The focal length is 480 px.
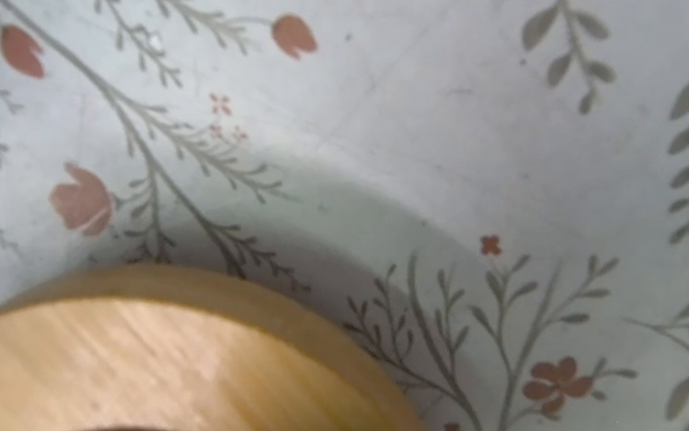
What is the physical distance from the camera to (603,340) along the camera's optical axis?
3.64 inches

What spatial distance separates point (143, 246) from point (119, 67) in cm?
3.0

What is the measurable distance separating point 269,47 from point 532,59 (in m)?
0.042

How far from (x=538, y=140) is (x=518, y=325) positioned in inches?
1.33

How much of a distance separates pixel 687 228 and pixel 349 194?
0.061 m

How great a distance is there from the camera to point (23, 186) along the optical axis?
89 mm

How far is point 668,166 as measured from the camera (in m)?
0.081

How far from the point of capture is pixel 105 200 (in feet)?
0.291

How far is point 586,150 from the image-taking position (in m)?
0.081

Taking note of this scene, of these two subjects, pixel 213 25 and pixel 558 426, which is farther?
pixel 558 426

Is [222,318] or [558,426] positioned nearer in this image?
[222,318]

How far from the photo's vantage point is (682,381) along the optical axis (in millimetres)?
94

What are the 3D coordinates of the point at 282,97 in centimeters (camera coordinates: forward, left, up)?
(8.1, 1.0, 1.8)

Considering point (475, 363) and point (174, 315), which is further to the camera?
point (475, 363)

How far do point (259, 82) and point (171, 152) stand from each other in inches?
0.77

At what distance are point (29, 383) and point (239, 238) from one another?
0.122ft

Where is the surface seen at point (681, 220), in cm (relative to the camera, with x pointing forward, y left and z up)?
(8.4, -6.0, -0.1)

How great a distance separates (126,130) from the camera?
0.277ft

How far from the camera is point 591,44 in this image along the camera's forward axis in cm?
7.6

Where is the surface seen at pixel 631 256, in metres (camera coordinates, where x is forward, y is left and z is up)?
(0.087, -0.053, -0.007)

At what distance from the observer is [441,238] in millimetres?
88
